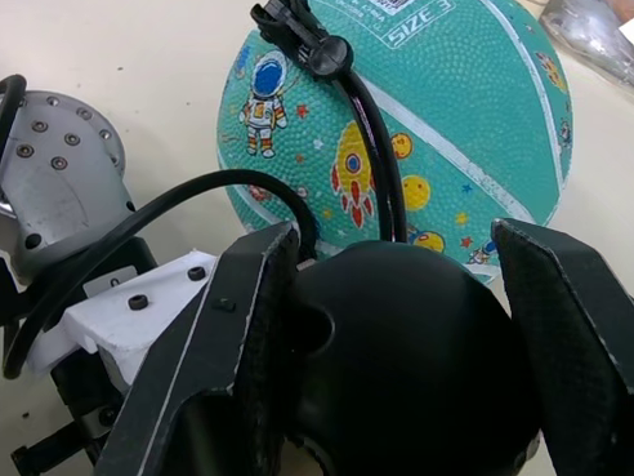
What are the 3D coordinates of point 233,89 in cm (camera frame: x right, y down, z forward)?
(-3.6, -6.4, 21.6)

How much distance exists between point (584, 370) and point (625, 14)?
0.555 m

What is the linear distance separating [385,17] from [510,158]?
0.232 feet

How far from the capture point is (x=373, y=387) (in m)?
0.073

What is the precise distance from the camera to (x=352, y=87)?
6.26 inches

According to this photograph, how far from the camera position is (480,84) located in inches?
7.09

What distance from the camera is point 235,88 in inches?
8.51

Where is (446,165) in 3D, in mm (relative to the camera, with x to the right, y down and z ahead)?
(47, -26, 182)

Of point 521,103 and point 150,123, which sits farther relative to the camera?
point 150,123

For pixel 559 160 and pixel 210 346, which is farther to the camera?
pixel 559 160

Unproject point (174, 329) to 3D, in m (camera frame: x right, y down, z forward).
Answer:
(-0.018, 0.012, 0.067)

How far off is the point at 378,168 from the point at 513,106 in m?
0.067

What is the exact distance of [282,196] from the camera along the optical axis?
0.189 m

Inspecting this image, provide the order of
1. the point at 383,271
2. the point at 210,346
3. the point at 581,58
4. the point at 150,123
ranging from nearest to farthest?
the point at 210,346 → the point at 383,271 → the point at 150,123 → the point at 581,58

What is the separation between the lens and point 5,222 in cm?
18.7

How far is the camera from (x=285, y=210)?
20.2cm

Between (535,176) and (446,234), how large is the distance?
0.043 m

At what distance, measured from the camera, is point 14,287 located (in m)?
0.188

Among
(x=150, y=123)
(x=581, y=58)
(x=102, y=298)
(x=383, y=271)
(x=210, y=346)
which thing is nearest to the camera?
(x=210, y=346)

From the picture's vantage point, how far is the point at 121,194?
0.677 feet

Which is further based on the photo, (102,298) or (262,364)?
(102,298)

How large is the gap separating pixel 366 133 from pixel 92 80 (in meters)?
0.267

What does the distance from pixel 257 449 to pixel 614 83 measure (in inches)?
21.33
